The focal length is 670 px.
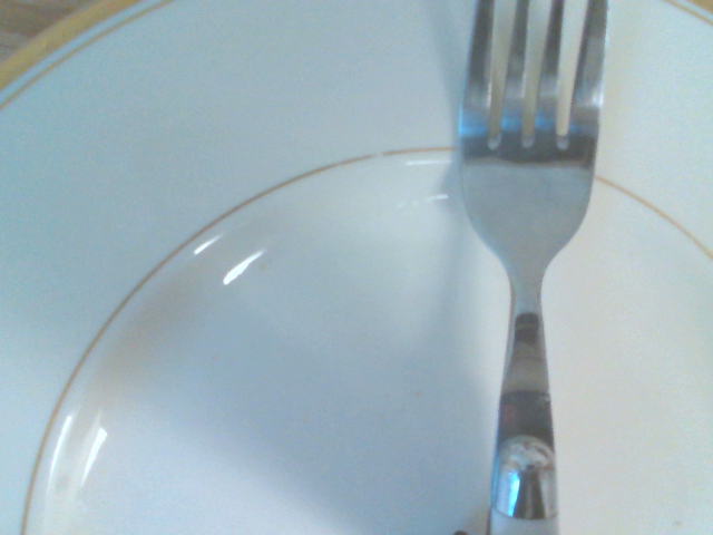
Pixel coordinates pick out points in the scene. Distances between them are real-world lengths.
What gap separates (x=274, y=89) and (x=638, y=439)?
0.114 m

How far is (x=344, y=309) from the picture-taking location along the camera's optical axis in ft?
0.483

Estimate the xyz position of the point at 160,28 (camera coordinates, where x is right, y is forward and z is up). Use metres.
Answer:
(-0.035, 0.120, 0.041)

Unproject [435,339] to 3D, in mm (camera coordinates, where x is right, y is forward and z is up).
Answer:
(17, 151, -18)

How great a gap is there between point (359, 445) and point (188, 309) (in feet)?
0.156

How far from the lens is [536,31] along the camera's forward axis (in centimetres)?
14.1

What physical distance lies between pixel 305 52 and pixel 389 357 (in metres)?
0.067

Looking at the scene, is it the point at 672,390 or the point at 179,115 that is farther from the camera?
the point at 672,390

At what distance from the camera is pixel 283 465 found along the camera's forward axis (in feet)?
0.477

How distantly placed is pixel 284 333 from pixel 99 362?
0.037 meters

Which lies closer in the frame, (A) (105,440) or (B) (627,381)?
(A) (105,440)

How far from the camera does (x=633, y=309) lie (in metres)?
0.157

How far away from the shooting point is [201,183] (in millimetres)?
133

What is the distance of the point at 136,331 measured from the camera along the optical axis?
13.8 centimetres

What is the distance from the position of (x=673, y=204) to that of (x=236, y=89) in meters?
0.098

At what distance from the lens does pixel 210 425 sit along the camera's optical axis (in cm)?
14.2

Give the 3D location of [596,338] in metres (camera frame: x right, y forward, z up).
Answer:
(0.055, 0.157, -0.018)

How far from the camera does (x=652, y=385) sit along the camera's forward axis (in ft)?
0.520

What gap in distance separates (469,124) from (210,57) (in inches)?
2.15

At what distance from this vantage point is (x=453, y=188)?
0.148m

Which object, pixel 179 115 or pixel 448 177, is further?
pixel 448 177
